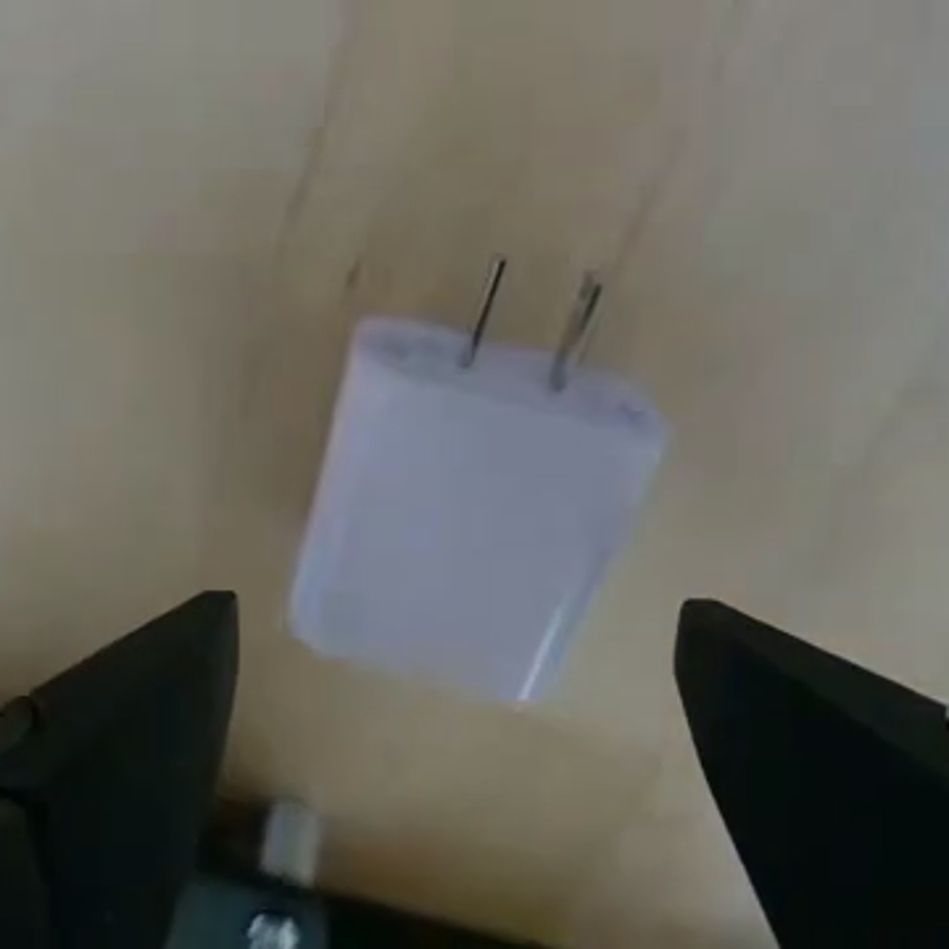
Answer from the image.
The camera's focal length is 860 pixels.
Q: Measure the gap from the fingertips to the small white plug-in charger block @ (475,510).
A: 0.6 inches
